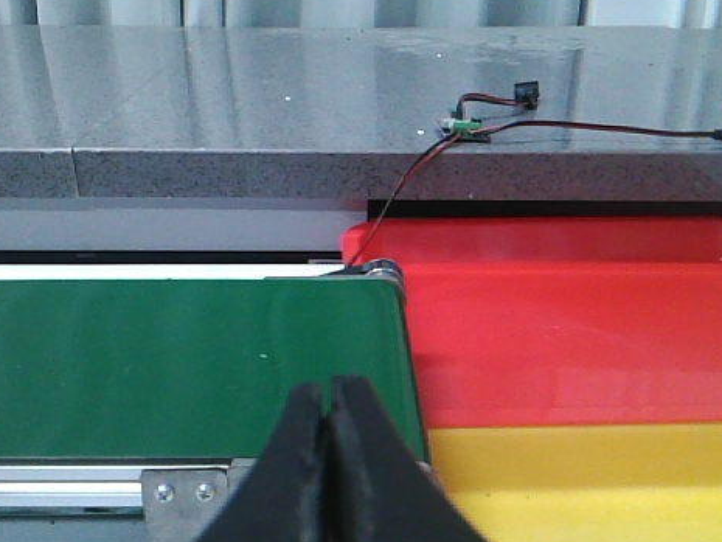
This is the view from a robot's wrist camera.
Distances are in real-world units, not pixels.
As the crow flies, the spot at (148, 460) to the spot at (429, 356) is 8.8 inches.
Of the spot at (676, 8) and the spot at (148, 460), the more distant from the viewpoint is the spot at (676, 8).
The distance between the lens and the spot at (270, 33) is 40.2 inches.
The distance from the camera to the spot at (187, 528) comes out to 11.9 inches.
